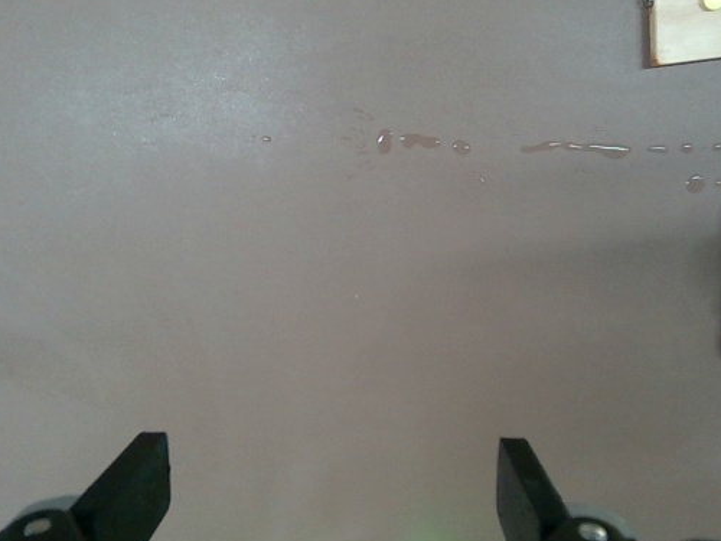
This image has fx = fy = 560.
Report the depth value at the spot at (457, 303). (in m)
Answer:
0.640 m
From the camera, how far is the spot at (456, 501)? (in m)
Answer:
0.705 m
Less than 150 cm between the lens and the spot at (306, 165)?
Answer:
Yes
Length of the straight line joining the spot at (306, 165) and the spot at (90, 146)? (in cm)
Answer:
23.9 cm
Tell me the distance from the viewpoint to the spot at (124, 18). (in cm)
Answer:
57.6 cm
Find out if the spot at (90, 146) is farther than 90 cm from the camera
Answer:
No
